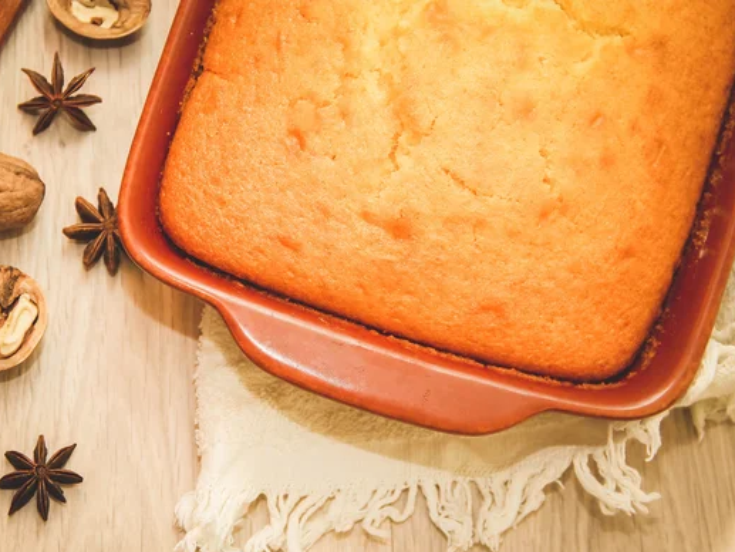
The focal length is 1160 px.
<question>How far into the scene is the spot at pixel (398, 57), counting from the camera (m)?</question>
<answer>0.40 metres</answer>
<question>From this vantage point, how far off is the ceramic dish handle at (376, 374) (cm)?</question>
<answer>39 centimetres</answer>
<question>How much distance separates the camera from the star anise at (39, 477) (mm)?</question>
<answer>434 millimetres</answer>
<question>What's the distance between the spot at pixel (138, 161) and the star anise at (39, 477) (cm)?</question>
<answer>13 centimetres</answer>
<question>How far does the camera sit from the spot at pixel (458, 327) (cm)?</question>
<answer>40 centimetres</answer>
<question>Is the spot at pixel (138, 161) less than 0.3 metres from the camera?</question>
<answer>Nope</answer>
